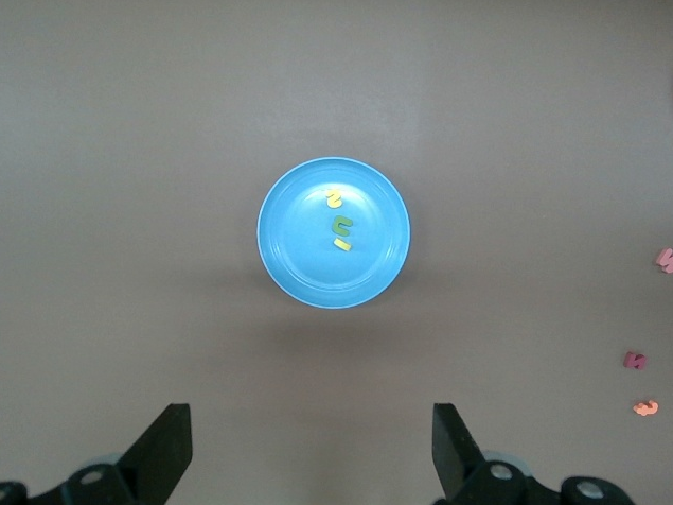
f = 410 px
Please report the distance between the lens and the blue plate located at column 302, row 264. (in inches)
21.8in.

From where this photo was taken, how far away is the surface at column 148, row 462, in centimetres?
I'd say 11.7cm.

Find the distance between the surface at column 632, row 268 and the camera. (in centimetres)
It's about 56.4cm away.

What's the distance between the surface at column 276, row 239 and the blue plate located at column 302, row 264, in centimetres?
Just about 4.9cm.

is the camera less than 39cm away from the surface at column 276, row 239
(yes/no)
No.

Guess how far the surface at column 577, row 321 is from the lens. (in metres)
The camera is 0.577m from the surface at column 577, row 321.

